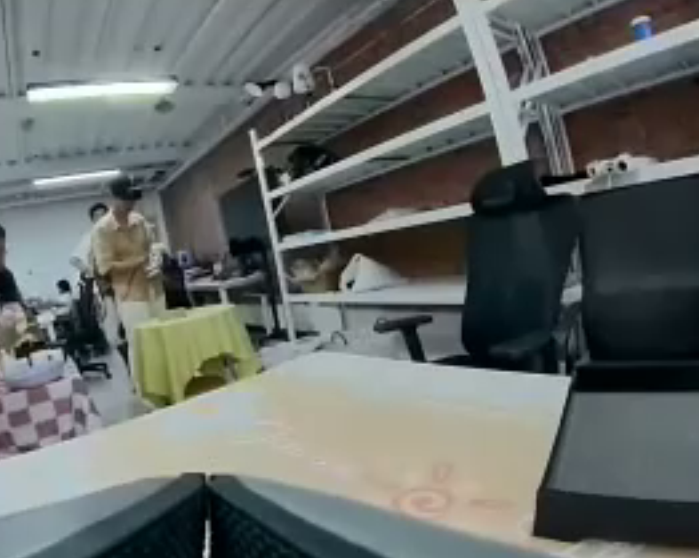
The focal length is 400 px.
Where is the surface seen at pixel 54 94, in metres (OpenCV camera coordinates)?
(-2.069, -1.409, 2.246)

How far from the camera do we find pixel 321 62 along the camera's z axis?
127.68 inches

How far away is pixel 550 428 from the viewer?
37.2 cm

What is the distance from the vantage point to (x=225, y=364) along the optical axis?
2099 mm

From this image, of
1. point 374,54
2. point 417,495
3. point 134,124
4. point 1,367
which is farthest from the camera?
point 134,124

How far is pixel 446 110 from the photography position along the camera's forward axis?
2576mm

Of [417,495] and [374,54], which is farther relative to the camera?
[374,54]

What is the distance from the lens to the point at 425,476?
0.330 meters

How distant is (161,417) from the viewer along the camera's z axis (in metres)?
0.496

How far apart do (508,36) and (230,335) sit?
212.3 centimetres

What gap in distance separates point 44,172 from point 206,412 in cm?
524.2

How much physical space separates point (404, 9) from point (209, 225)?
383.6cm

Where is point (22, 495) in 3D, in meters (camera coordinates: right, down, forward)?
(-0.316, 0.233, 0.290)

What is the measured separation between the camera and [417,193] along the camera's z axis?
2900 mm

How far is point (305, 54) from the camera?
128.79 inches

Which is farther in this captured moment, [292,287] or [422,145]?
[292,287]

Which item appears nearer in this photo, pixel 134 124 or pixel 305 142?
pixel 305 142

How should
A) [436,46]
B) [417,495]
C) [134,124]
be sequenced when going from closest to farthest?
[417,495], [436,46], [134,124]

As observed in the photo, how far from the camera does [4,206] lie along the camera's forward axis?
12.806 feet

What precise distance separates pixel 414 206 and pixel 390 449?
8.809 ft

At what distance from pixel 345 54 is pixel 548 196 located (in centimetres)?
233.7

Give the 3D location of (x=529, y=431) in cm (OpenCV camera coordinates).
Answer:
(17.2, 13.8, 37.5)

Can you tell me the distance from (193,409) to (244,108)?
435.5 cm
